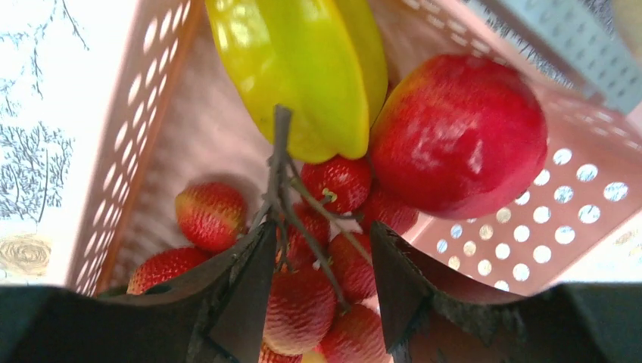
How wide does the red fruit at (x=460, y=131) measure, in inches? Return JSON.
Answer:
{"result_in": 2.7}
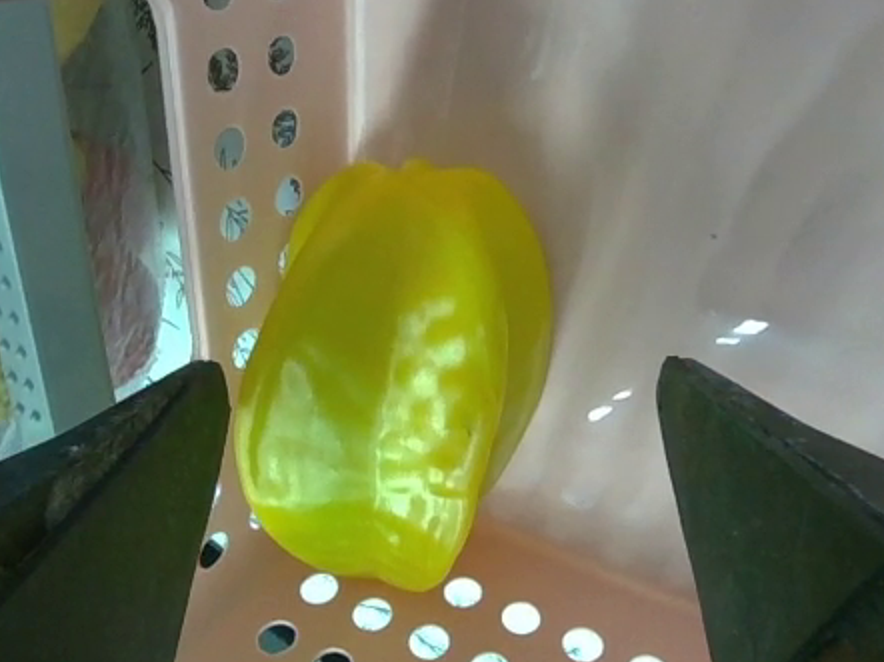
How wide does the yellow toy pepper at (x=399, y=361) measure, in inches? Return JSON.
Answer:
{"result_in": 2.2}
